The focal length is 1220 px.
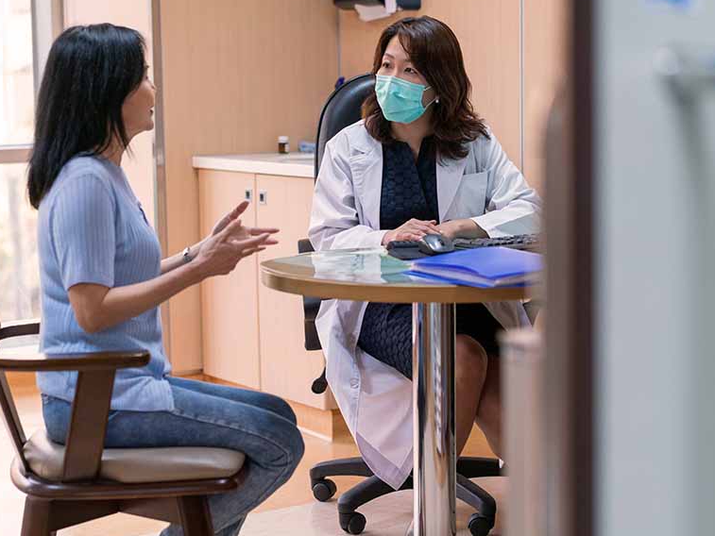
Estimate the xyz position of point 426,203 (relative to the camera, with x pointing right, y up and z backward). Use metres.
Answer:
(0.16, 0.15, -2.84)

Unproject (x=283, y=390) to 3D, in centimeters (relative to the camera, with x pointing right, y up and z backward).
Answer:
(-24, -40, -400)

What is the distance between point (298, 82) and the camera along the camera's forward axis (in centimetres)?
460

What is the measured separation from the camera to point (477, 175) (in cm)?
287

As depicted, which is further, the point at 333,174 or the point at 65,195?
the point at 333,174

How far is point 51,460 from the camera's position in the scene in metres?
1.99

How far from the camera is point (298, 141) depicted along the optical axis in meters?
4.66

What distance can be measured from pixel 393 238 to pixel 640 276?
1.91 meters

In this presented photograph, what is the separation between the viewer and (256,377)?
4132 millimetres

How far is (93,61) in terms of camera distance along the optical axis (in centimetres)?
215

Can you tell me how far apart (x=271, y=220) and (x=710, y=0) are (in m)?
3.52

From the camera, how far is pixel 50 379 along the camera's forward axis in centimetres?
210

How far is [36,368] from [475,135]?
1.36 m

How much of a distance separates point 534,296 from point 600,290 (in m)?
1.52

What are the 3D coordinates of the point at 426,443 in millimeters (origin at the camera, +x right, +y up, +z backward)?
(131, -335, -2333)

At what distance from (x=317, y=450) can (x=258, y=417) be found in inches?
63.2

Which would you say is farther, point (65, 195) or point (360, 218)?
point (360, 218)

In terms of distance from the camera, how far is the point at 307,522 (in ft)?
10.2

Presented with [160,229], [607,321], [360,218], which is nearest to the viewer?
[607,321]

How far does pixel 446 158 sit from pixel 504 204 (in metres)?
0.17

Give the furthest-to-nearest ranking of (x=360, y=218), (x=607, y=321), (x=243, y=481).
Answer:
1. (x=360, y=218)
2. (x=243, y=481)
3. (x=607, y=321)

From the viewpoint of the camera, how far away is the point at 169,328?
14.4 ft

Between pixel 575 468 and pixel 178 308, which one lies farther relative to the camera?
pixel 178 308
